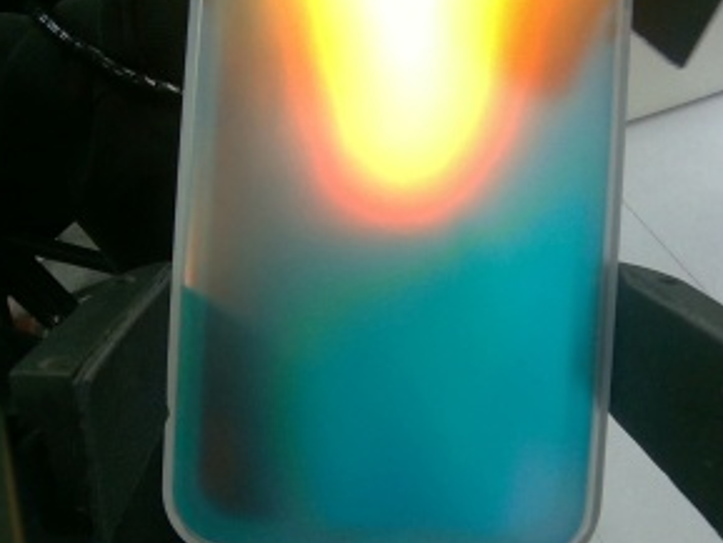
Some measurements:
In this picture, how far from the camera is pixel 559,329?
About 3.1 inches
What's the camera's distance to pixel 364,203?
About 3.2 inches
What's the depth to pixel 589,266?
About 3.2 inches
What depth does the camera see pixel 193,459 at?
About 3.2 inches
the camera and pixel 33,461 less than 1 inch apart?
Nope
